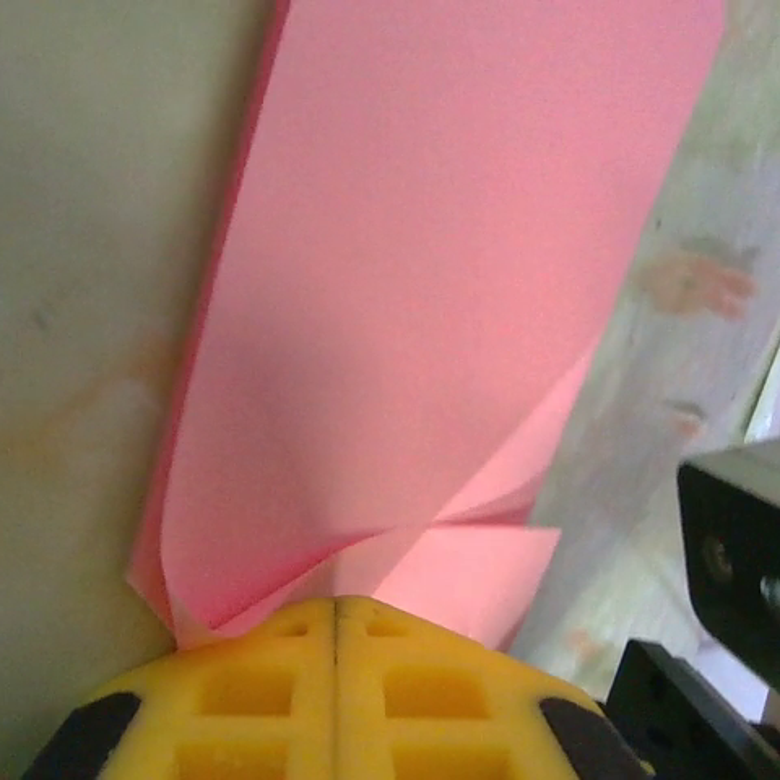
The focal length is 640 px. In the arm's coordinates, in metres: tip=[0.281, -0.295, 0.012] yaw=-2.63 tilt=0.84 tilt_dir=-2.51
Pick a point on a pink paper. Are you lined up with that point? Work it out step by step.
Pink paper: pixel (452, 169)
Spot straight below the gripper: (335, 589)
Offset right in the picture ≈ 0.019 m
Offset up in the picture ≈ 0.059 m
Picture right, in the arm's axes = (cos(yaw), sin(yaw)) = (cos(-2.63), sin(-2.63)) = (-0.872, -0.490)
Picture up, in the arm's axes = (-sin(yaw), cos(yaw)) = (0.490, -0.872)
Move = offset right · picture right + offset up · picture up = 0.019 · (-0.872, -0.490) + 0.059 · (0.490, -0.872) = (0.012, -0.061) m
Goal = tip + move = (0.281, -0.295) + (0.012, -0.061) = (0.293, -0.356) m
Length of the move = √(0.012² + (-0.061)²) = 0.062 m
Lined up (within 0.02 m)? 0.062 ≥ 0.02, so no
